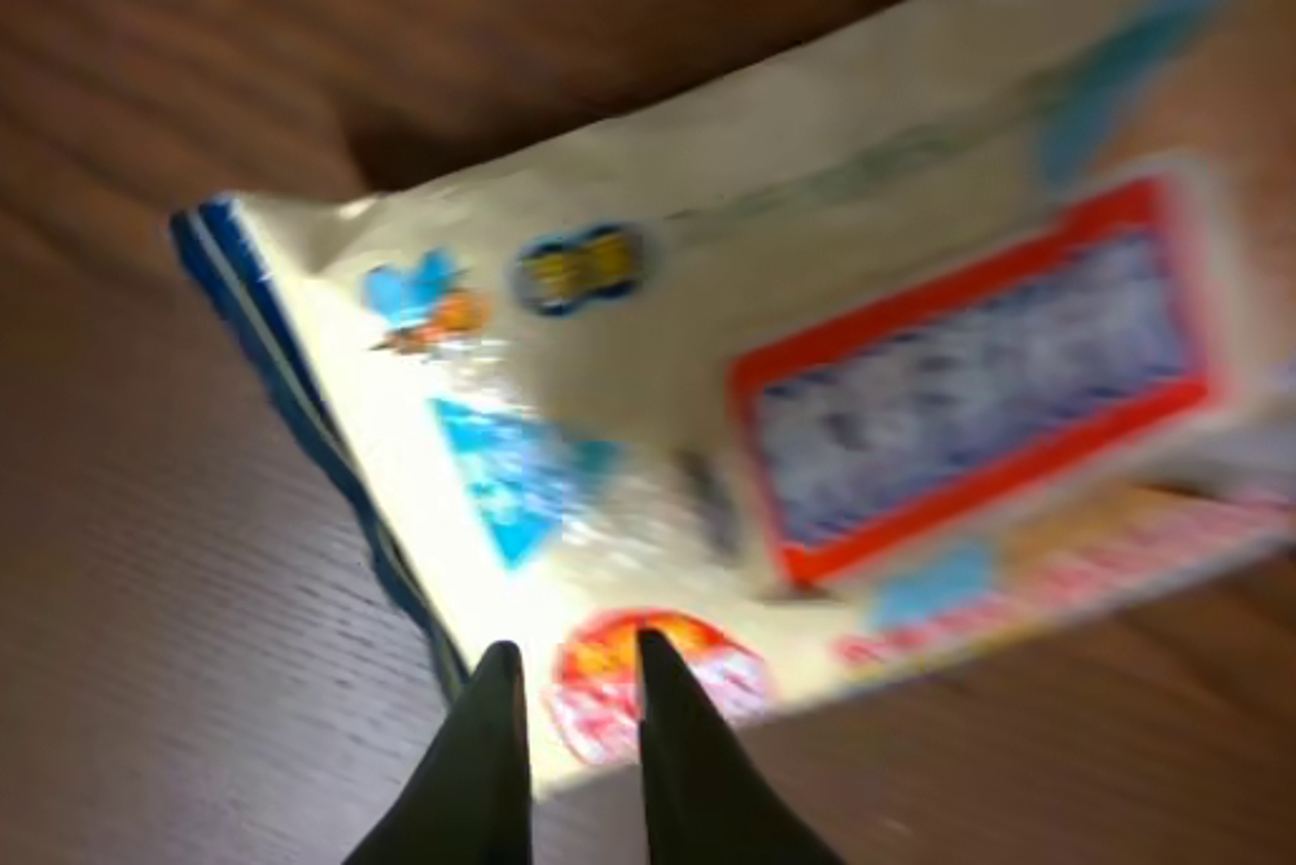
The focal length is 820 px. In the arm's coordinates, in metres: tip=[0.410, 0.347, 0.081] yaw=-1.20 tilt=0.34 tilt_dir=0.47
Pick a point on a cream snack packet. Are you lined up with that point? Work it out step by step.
Cream snack packet: at (840, 371)
Where the gripper would land: (564, 582)
Error right in the picture ≈ 0.047 m
Error up in the picture ≈ 0.038 m
Picture right, in the arm's axes = (cos(yaw), sin(yaw)) = (cos(-1.20), sin(-1.20)) = (0.362, -0.932)
Picture up, in the arm's axes = (-sin(yaw), cos(yaw)) = (0.932, 0.362)
Move = error right × picture right + error up × picture up = 0.047 × (0.362, -0.932) + 0.038 × (0.932, 0.362) = (0.052, -0.030) m
Goal = tip + move = (0.410, 0.347) + (0.052, -0.030) = (0.462, 0.317) m
Length of the move = √(0.052² + (-0.030)²) = 0.060 m
Lined up (within 0.02 m)? 0.060 ≥ 0.02, so no
